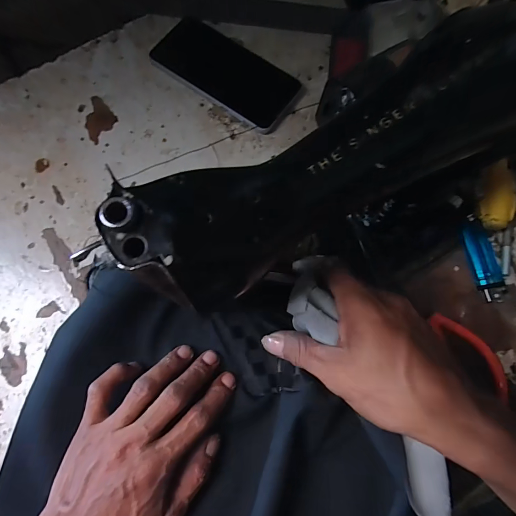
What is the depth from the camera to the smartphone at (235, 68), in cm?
36.9
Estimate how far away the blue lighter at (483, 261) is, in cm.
32.2
